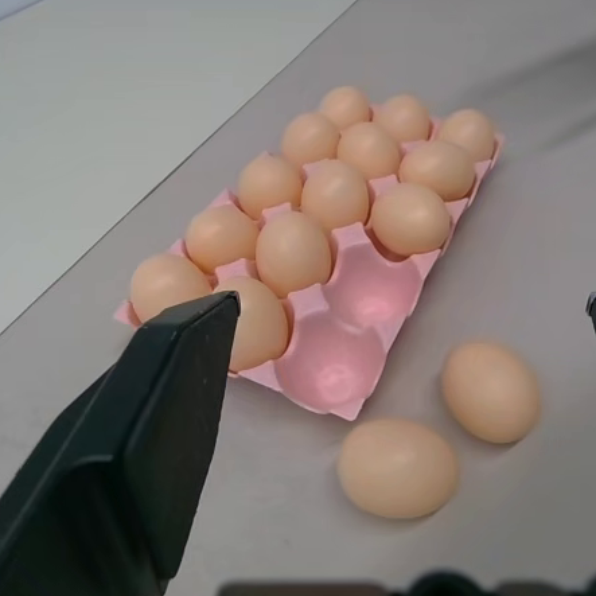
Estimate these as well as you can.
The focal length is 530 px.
the egg at pixel (398,470)_width:
1.9 inches.
the egg at pixel (398,470) camera range:
7.7 inches.
